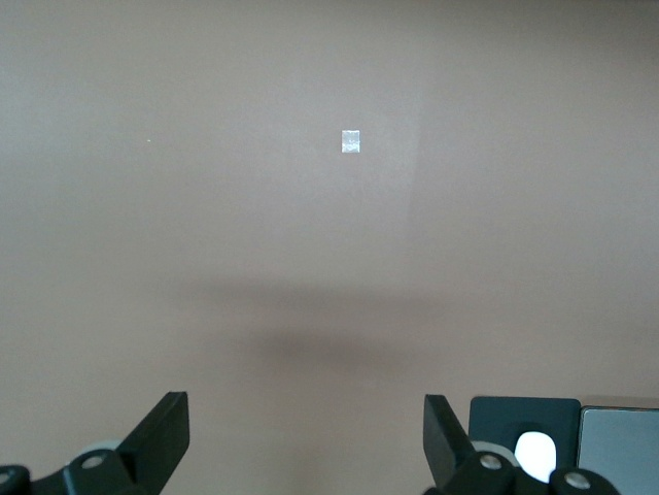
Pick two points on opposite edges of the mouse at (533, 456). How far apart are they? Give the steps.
True size ≈ 5.7 cm
Edges: (515, 456), (555, 456)
Size in pixels = 555 - 515 = 40 px
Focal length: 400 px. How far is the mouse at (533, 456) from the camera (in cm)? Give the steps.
Depth = focal length * true size / size in pixels = 400 * 5.7 / 40 = 57.0 cm
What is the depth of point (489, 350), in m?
0.578
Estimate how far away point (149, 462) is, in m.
0.119
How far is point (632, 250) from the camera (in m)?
0.557
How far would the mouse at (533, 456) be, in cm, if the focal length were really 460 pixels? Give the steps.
Depth = focal length * true size / size in pixels = 460 * 5.7 / 40 = 65.5 cm
